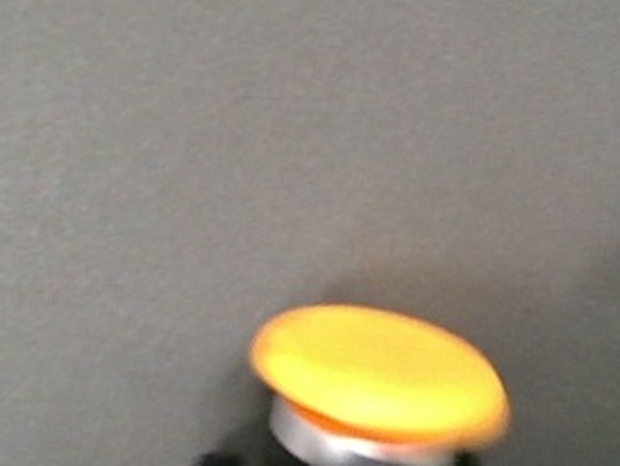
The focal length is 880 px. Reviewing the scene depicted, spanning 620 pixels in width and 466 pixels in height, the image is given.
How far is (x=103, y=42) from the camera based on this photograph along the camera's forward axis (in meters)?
0.149

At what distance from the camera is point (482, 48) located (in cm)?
14.5

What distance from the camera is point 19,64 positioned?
0.151m

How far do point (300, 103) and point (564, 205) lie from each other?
0.159 ft

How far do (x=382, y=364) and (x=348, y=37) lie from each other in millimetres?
54

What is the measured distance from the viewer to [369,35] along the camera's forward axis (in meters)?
0.146

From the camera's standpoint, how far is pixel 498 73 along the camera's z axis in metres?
0.146

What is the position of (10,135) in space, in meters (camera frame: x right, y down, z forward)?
(-0.051, -0.017, 0.154)

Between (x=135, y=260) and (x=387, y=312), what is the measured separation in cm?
4.5

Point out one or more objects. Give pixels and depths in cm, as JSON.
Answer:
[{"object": "yellow button", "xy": [378, 376], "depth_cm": 13.2}]

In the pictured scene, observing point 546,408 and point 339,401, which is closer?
point 339,401

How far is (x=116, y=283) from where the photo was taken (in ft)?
0.516

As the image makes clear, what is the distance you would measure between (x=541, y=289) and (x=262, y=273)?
0.049 meters

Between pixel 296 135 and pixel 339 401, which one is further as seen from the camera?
pixel 296 135

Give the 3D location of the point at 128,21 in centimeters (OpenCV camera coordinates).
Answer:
(-3.0, -3.5, 14.8)

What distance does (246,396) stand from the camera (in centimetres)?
16.0

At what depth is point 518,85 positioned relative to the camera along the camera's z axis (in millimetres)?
146
